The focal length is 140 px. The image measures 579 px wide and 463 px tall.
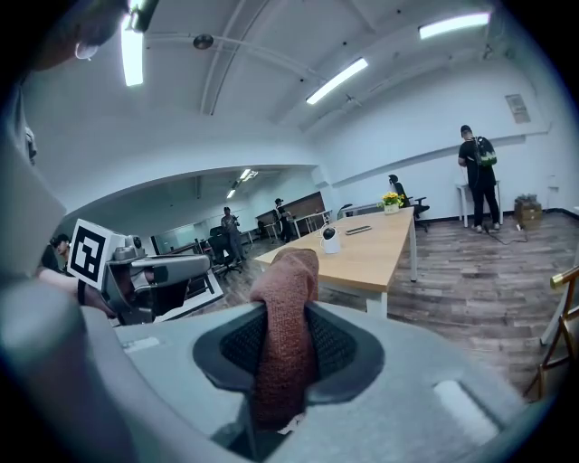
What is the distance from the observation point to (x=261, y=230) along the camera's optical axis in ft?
19.20

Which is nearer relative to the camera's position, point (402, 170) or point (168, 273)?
point (168, 273)

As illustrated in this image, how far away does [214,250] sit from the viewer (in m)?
2.72

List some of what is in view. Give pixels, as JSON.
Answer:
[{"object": "reddish-brown cloth", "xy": [288, 307]}]

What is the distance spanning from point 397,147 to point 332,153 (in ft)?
5.52

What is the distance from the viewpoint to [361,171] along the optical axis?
9.874 ft

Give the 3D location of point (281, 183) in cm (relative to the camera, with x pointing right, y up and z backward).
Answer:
(-39.5, 202.0, -534.6)

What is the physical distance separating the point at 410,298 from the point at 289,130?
4.06 metres

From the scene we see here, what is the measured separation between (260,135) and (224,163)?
1.11 meters

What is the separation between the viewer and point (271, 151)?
2733mm

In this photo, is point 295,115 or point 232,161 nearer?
point 232,161

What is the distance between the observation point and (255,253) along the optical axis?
453.4 cm

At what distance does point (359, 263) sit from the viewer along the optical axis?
43.1 centimetres

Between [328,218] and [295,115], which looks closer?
[295,115]

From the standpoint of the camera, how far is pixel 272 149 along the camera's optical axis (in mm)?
2752

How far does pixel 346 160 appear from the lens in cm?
319.2

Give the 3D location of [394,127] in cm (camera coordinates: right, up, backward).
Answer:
(218.2, 221.9, -203.9)

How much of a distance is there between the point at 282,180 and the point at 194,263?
5.52 metres
